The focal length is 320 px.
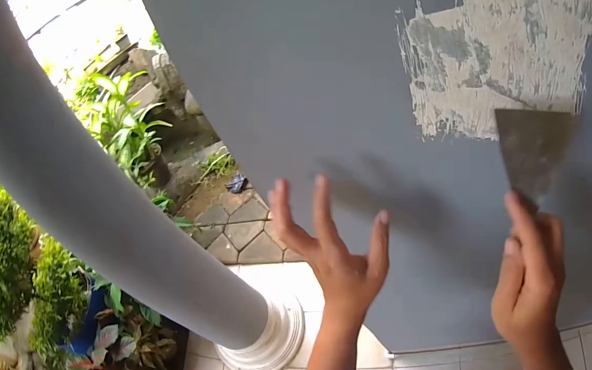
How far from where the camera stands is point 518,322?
0.203 metres

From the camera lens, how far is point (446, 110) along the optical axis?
26.4cm

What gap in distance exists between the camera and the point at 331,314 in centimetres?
32.9

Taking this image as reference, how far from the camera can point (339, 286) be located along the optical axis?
312mm

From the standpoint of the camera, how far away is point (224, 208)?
2.139m

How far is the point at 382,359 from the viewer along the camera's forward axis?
1.223 meters

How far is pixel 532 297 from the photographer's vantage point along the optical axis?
0.634 ft

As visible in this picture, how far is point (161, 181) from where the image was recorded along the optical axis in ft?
7.890

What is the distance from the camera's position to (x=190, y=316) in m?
1.168

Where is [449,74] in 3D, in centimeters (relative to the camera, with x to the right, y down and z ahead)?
(12.4, -9.3, 23.3)

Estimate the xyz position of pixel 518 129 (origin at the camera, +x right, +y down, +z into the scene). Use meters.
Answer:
(0.173, -0.045, 0.206)

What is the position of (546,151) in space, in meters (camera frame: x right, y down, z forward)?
(0.200, -0.028, 0.200)
